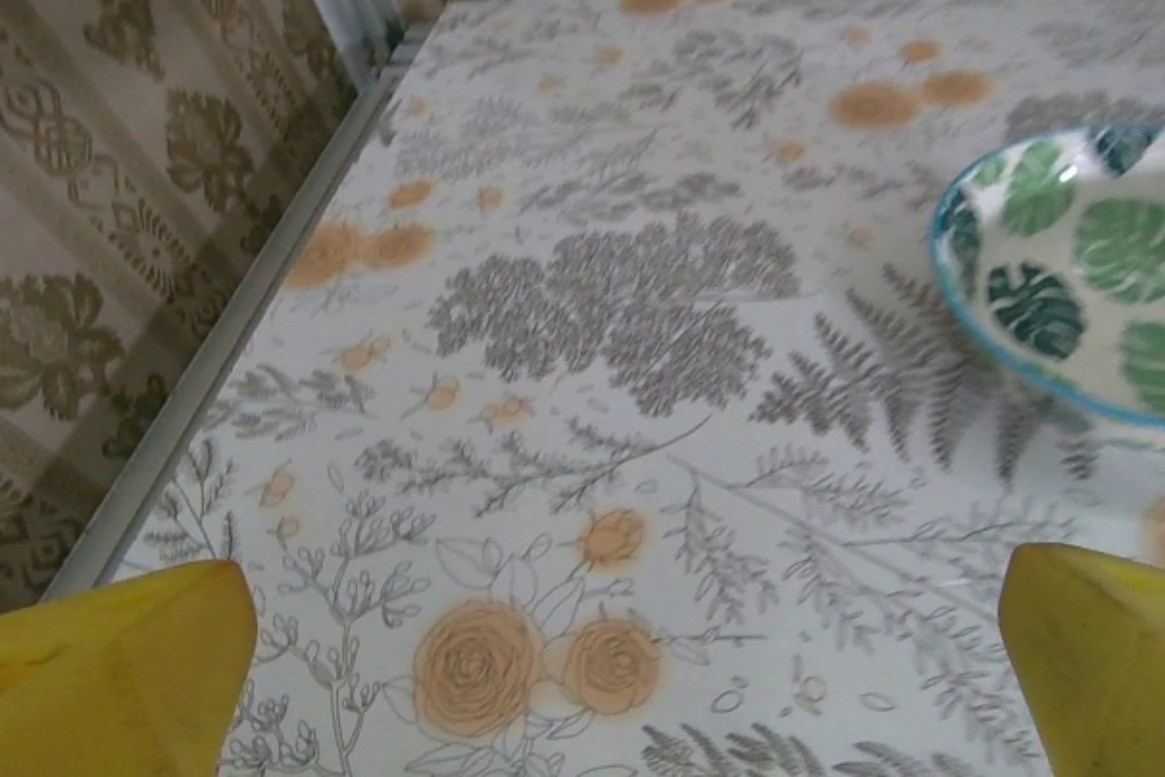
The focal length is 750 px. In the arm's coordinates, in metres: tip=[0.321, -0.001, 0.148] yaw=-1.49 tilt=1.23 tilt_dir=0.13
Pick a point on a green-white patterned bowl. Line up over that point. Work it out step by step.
Green-white patterned bowl: at (1104, 287)
Spot straight below the gripper: below the picture
Offset right in the picture ≈ 0.156 m
Offset up in the picture ≈ 0.148 m
Picture right, in the arm's axes = (cos(yaw), sin(yaw)) = (cos(-1.49), sin(-1.49)) = (0.081, -0.997)
Picture up, in the arm's axes = (-sin(yaw), cos(yaw)) = (0.997, 0.081)
Move = offset right · picture right + offset up · picture up = 0.156 · (0.081, -0.997) + 0.148 · (0.997, 0.081) = (0.160, -0.144) m
New position = tip + move = (0.321, -0.001) + (0.160, -0.144) = (0.481, -0.145) m
Distance to move = √(0.160² + (-0.144)²) = 0.215 m
Lined up before moving (within 0.02 m)? 0.215 ≥ 0.02, so no
